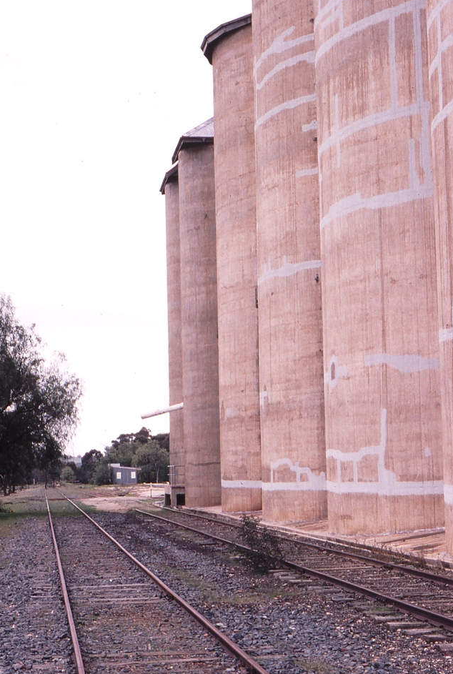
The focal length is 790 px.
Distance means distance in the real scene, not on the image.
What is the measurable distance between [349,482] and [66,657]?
44.2ft

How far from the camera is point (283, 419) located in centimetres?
2686

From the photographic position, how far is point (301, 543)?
64.5 feet

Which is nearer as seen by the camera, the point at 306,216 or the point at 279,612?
the point at 279,612

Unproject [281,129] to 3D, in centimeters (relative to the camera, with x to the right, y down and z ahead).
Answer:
(189, -716, 2775)

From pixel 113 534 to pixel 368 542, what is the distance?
899 centimetres

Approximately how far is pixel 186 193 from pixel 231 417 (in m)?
14.5

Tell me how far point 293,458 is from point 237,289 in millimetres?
9373

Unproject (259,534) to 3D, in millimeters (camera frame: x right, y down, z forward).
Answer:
(765, 4555, 18095)

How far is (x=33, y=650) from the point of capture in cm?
890

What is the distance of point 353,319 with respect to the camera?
2092cm

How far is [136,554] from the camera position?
18202 millimetres

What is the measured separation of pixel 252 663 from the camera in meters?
7.50

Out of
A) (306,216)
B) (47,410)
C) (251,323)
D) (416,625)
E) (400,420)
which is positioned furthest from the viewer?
(47,410)

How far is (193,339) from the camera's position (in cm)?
4100

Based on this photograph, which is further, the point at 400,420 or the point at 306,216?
the point at 306,216

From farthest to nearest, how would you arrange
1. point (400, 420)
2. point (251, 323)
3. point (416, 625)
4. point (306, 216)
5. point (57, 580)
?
1. point (251, 323)
2. point (306, 216)
3. point (400, 420)
4. point (57, 580)
5. point (416, 625)

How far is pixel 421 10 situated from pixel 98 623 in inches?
674

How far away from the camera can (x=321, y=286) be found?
23718 mm

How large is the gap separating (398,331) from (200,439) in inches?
840

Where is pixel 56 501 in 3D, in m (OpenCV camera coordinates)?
(-12.36, 11.97, 57.35)

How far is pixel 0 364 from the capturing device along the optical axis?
1503 inches

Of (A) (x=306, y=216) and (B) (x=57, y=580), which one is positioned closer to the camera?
(B) (x=57, y=580)
